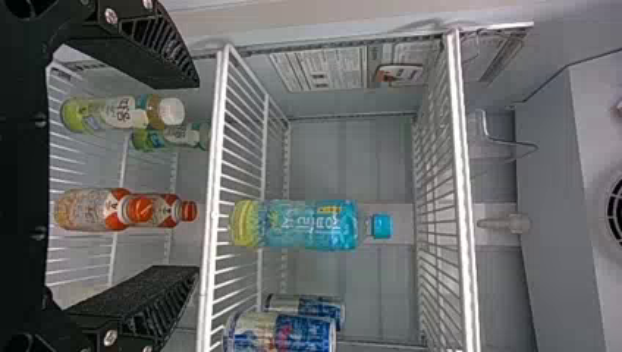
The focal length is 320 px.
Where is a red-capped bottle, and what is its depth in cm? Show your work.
Location: (91, 209)
Endpoints: (104, 189), (104, 231)
Size in pixels = 231 - 189 = 42 px
Physical size ≈ 6.0 cm
Distance from the camera = focal length · physical size / size in pixels = 320 · 6.0 / 42 = 45.7 cm
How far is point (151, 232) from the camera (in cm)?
69.6
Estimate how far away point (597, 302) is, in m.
0.413
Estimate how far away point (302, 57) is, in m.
0.465
